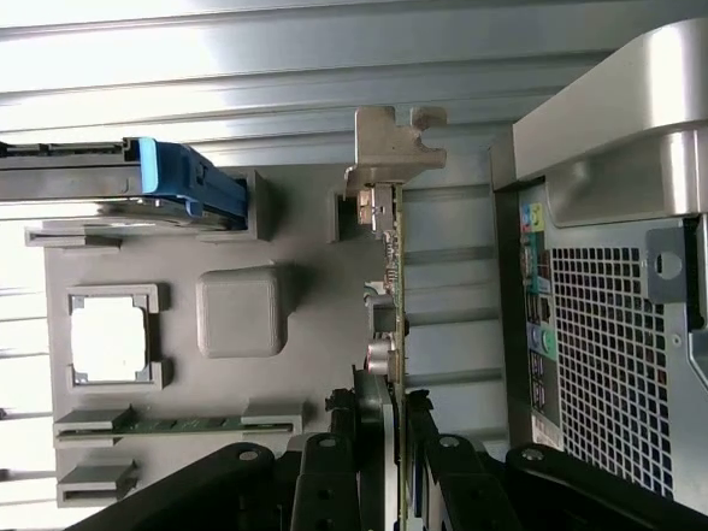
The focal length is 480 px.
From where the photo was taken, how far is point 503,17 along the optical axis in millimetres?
299

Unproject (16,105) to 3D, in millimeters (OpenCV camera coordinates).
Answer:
(-216, -103, 299)

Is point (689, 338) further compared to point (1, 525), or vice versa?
point (1, 525)

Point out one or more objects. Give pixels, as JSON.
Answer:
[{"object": "gpu", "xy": [393, 271]}]

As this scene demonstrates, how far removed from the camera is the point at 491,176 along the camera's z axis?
11.83 inches

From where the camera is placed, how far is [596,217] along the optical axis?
0.665 feet

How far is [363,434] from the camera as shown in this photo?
0.135 m

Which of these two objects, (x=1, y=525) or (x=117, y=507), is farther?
(x=1, y=525)

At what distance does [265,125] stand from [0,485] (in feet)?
0.959

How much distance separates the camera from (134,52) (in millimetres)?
298

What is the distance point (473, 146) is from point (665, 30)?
0.540 ft

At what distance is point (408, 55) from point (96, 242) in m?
0.219

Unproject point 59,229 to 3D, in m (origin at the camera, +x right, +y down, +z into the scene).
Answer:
(-0.152, -0.019, 0.242)

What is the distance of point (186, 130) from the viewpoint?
0.987ft

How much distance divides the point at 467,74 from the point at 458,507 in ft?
0.916

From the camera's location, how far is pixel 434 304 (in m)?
0.305

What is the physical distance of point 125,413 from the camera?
0.290m

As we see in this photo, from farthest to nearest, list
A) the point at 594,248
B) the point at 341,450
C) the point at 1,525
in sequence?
1. the point at 1,525
2. the point at 594,248
3. the point at 341,450
